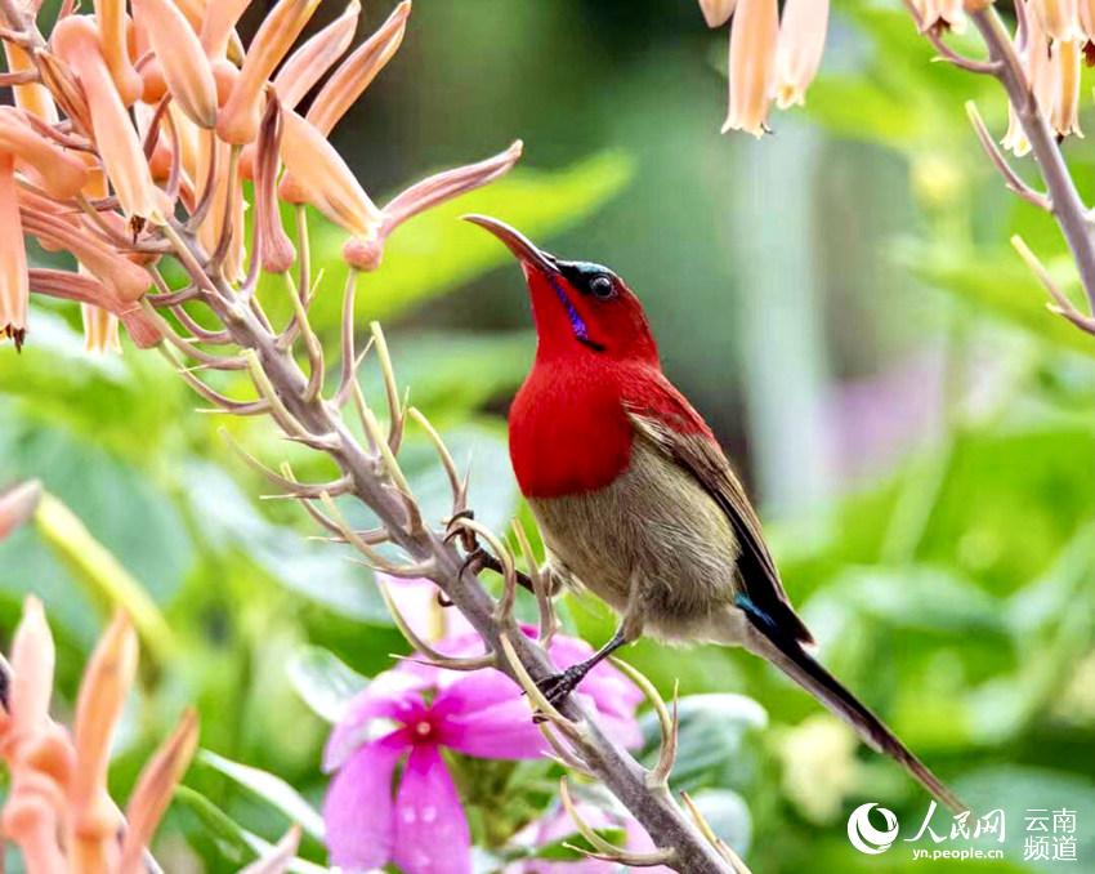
the orange tubular flower at (110, 119) size along longest axis ... 2.8 cm
line length the bird perched on stem at (646, 494) to the orange tubular flower at (110, 119) ... 15.8 cm
gripper opening for the bird perched on stem ... 3.6 cm
the bird perched on stem real-world length ... 13.3 cm
the orange tubular flower at (110, 119) range from camera ... 35.0 cm
